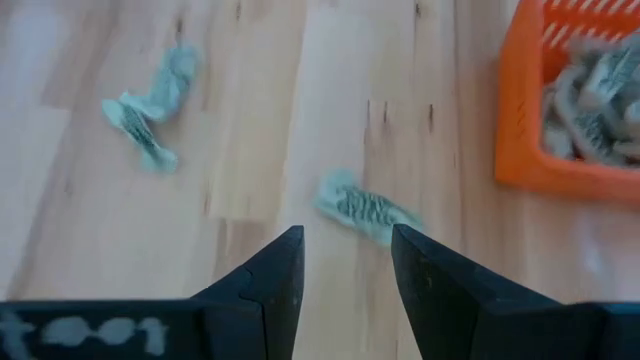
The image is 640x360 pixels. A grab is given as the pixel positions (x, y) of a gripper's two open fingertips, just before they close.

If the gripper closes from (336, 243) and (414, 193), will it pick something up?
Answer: No

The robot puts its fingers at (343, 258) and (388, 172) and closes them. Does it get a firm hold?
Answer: Yes

